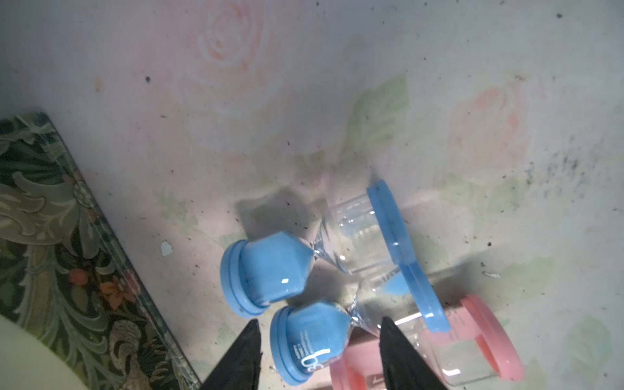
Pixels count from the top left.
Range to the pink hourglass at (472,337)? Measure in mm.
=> 143 millimeters
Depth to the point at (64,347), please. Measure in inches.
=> 5.2 inches
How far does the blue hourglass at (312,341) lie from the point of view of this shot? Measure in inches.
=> 5.3 inches
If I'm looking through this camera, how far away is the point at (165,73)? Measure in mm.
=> 130 millimeters
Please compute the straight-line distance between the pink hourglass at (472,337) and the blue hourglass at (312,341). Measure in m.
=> 0.105 meters
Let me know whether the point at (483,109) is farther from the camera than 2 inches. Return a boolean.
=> True
